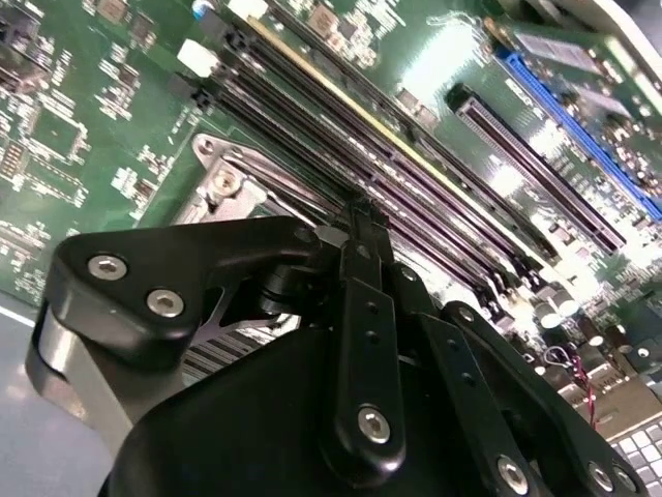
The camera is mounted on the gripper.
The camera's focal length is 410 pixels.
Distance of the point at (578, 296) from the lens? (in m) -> 0.182m
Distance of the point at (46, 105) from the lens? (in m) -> 0.140m
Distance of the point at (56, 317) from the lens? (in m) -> 0.072m
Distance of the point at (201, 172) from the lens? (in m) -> 0.152m
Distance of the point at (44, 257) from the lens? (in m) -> 0.175m
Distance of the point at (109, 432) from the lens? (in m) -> 0.068m
